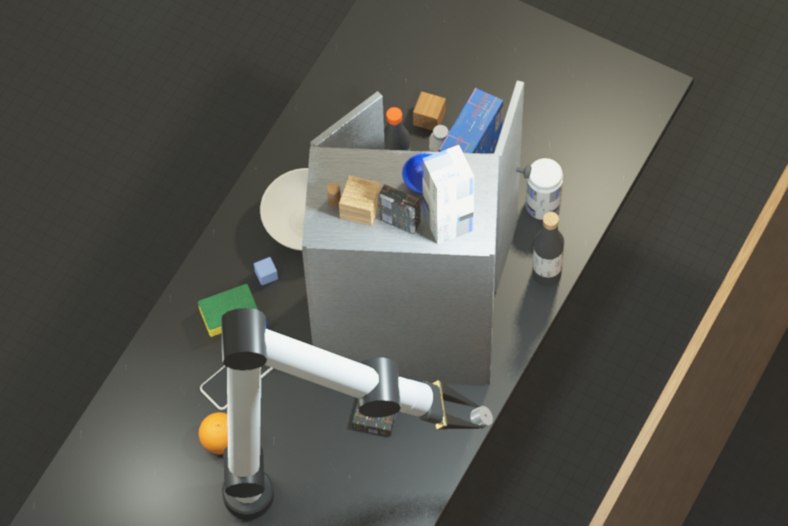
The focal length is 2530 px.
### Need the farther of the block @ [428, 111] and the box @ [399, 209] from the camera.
The block

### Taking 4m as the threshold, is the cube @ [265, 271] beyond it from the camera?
Yes

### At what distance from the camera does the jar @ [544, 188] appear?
About 5.10m

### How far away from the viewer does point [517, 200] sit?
About 5.11m

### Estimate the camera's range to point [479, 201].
About 4.61m

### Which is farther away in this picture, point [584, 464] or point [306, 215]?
Point [584, 464]

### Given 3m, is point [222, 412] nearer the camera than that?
No

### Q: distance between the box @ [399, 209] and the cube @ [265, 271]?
About 0.68m

